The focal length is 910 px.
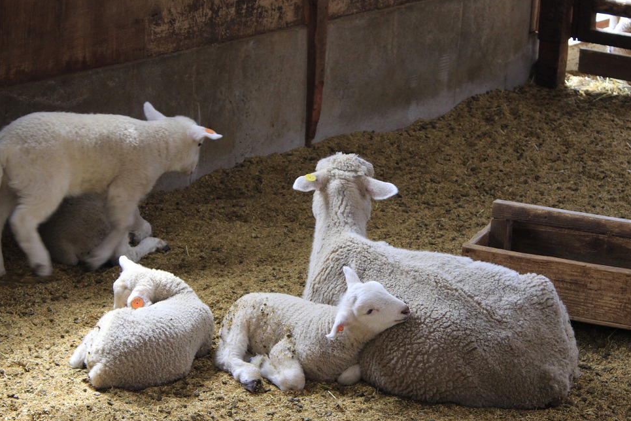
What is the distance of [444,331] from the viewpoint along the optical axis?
13.2 feet

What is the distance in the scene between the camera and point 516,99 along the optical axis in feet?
30.6

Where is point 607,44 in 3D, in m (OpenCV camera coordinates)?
(3.09, -1.76, 9.64)

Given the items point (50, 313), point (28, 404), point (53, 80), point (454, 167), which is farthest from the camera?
point (454, 167)

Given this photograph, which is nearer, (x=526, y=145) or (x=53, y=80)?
(x=53, y=80)

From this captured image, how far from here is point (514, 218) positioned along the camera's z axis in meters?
5.31

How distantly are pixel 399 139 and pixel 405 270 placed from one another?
3953 mm

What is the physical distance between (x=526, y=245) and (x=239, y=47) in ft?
9.23

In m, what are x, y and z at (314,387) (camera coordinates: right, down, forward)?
(0.00, 0.83, 4.27)

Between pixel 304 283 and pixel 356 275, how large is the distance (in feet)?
4.15

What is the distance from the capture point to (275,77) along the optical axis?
7.36m

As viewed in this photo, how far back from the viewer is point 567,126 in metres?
8.69

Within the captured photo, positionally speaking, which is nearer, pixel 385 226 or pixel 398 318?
pixel 398 318

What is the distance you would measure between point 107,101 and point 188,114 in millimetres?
737

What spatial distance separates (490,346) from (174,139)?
2.62 metres

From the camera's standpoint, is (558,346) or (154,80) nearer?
(558,346)

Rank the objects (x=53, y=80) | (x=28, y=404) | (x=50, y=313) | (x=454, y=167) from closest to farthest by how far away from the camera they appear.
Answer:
1. (x=28, y=404)
2. (x=50, y=313)
3. (x=53, y=80)
4. (x=454, y=167)

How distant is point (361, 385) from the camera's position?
4277 millimetres

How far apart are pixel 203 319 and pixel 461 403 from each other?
1315mm

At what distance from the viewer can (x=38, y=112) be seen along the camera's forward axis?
5.38 meters

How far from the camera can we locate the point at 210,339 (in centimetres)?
458

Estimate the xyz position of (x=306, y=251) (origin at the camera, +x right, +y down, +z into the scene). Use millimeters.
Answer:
(-59, 268, 5945)

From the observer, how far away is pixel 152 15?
6394 millimetres
